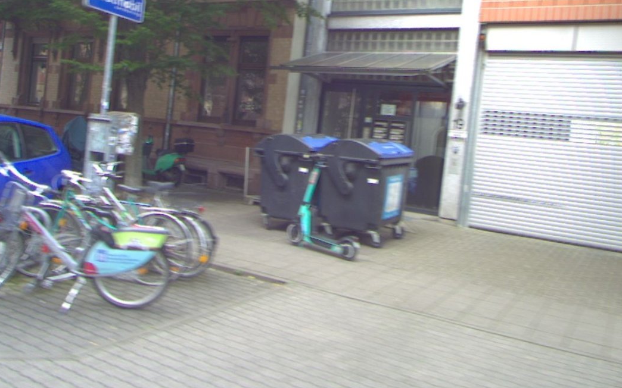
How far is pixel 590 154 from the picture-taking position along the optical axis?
1032cm

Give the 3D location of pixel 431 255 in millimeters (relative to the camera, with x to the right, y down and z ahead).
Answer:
(1670, 818, 8224)

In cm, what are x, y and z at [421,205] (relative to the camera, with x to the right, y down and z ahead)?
(257, 24, 1382)

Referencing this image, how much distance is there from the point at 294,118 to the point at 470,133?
3.88 m

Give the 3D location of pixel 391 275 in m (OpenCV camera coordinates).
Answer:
(0.93, 0.91, 6.85)

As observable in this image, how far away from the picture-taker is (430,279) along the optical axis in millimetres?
6862

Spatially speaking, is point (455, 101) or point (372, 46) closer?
point (455, 101)

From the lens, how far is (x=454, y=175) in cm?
1127

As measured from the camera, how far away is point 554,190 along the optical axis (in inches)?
416

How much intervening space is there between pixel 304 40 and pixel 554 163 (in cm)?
576

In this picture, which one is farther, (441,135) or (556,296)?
(441,135)

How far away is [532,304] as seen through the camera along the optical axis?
624cm

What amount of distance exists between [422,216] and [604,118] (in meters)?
3.69

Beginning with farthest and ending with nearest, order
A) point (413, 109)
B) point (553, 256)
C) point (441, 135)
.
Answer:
point (441, 135)
point (413, 109)
point (553, 256)

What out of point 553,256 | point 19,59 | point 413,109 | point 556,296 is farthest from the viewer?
point 19,59

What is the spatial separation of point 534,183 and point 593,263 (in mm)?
2373

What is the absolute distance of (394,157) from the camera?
8.30 meters

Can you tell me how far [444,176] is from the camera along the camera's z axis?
13.4m

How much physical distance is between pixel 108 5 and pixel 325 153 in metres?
3.40

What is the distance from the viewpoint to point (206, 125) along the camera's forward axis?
553 inches

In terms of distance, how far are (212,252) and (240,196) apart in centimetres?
725

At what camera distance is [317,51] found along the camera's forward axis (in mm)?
12755

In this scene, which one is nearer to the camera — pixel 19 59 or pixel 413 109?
pixel 413 109
